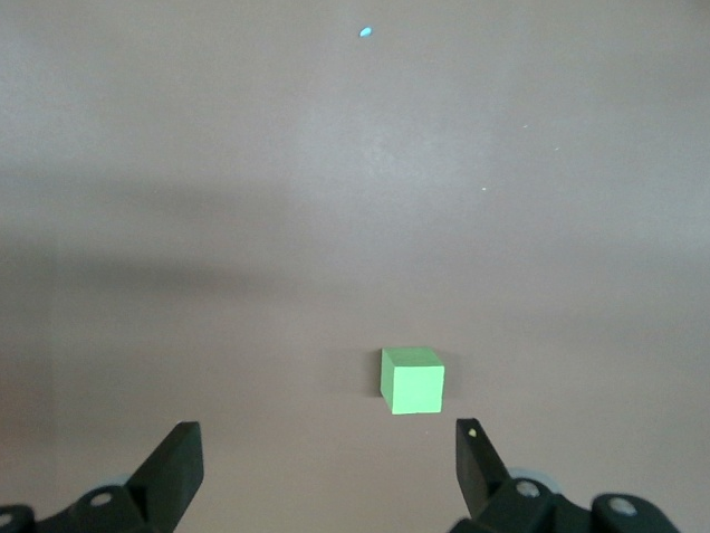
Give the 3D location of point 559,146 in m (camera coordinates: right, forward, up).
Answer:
(0.248, 0.518, 0.145)

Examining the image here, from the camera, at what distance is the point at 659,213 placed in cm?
55.2

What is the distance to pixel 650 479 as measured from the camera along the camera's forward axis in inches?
25.36

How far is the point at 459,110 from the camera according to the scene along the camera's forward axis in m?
0.493

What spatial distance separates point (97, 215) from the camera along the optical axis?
18.42 inches

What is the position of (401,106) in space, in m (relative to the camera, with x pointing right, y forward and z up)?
(0.052, 0.484, 0.180)

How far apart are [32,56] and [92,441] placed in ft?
1.409

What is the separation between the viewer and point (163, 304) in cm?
49.6

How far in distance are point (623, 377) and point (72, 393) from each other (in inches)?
28.17

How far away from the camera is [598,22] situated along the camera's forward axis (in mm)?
492

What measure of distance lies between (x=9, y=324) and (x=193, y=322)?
197mm

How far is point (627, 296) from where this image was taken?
0.572 m

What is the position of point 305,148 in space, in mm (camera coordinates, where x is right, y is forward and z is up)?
(-55, 481, 132)

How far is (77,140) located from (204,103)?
0.137 meters

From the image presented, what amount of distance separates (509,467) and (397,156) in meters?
0.458

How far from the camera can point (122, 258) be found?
480mm

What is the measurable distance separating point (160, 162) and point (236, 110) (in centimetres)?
9.9

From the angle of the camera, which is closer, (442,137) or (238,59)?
(238,59)

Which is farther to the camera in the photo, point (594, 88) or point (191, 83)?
point (594, 88)

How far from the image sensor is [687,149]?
53.8 cm

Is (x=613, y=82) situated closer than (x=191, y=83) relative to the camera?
No
